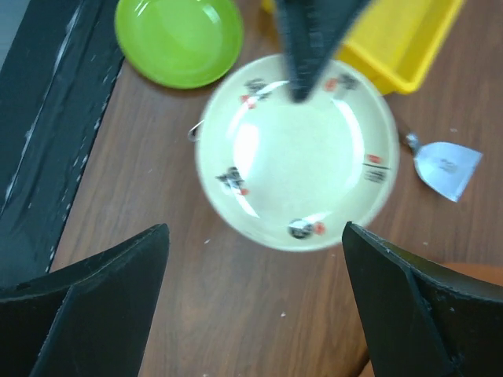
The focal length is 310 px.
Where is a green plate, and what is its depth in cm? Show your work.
Location: (184, 43)
Edges: (119, 44), (241, 44)
Span in the image = 241 − 119 = 122 px
Actual span ≈ 14.7 cm
Depth = focal length × actual span ÷ span in the image = 310 × 14.7 ÷ 122 = 37.4 cm
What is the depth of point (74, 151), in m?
0.354
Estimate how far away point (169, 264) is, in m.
0.375
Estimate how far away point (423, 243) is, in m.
0.467
